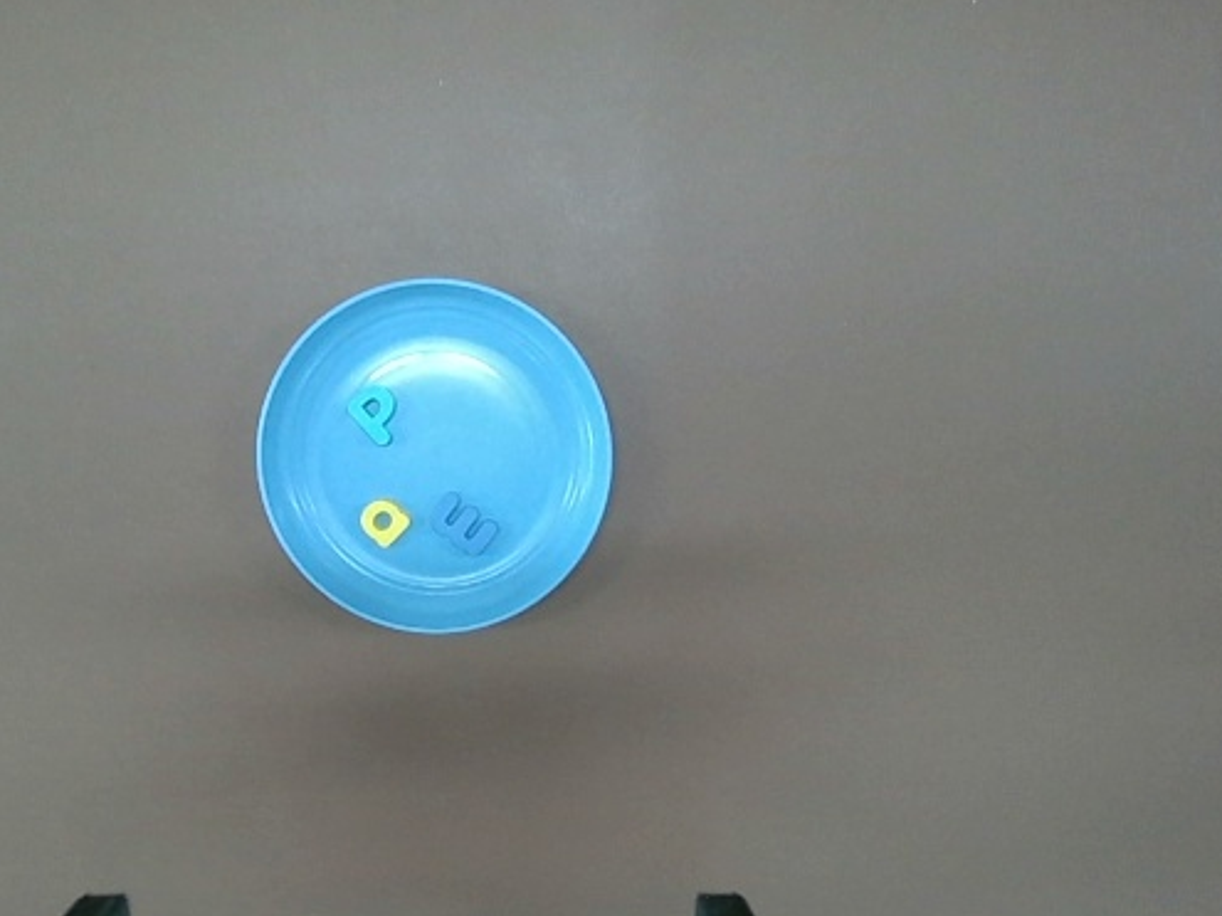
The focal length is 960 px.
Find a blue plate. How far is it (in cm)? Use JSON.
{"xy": [433, 450], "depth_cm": 54.9}
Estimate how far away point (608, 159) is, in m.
0.522
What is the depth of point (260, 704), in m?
0.587
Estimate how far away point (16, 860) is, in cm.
61.0
